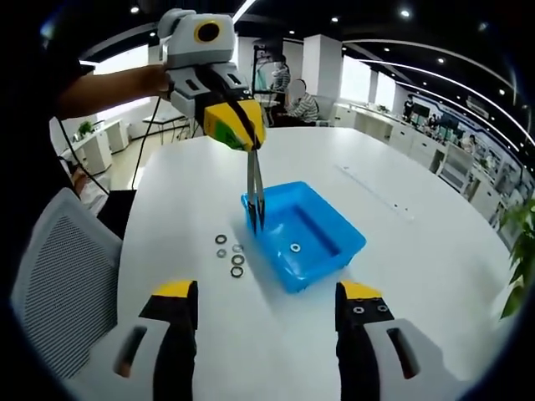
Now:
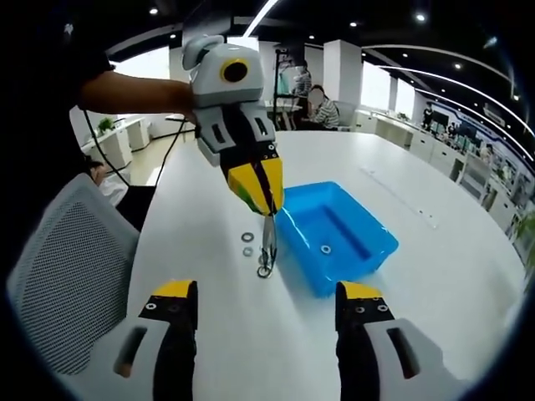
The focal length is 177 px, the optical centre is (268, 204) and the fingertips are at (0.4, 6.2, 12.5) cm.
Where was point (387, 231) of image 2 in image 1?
[354, 228]
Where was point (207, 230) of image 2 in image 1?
[184, 235]
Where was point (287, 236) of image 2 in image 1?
[259, 235]
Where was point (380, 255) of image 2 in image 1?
[350, 251]
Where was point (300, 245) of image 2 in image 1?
[271, 244]
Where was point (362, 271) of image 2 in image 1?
[332, 267]
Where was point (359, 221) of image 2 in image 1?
[328, 219]
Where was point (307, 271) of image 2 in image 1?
[277, 270]
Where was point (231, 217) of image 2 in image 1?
[205, 220]
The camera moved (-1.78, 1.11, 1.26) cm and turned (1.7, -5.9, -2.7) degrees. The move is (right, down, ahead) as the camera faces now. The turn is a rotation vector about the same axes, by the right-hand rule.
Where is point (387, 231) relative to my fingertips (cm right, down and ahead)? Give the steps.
In image 1: (354, 228)
Lens distortion: too large to triangulate
Depth by eye ≈ 19.7 cm
Right of the camera ≈ 16.0 cm
Down from the camera ≈ 3.7 cm
Offset = (right, down, depth) - fingertips = (16.0, 3.7, 19.7) - (0.4, 6.2, 12.5) = (15.6, -2.5, 7.2) cm
Would closing now pinch that exact spot? no
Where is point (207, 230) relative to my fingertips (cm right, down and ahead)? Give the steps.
In image 1: (184, 235)
Lens distortion: small
Without the rotation = (184, 235) rotated by (-1.7, 5.9, 2.7) degrees = (204, 236)
Shift in y = 236 - 230 = 6 px, too small to triangulate
Depth by eye ≈ 27.5 cm
Right of the camera ≈ -9.9 cm
Down from the camera ≈ 4.2 cm
Offset = (right, down, depth) - fingertips = (-9.9, 4.2, 27.5) - (0.4, 6.2, 12.5) = (-10.3, -2.0, 15.0) cm
Would closing now pinch that exact spot? no
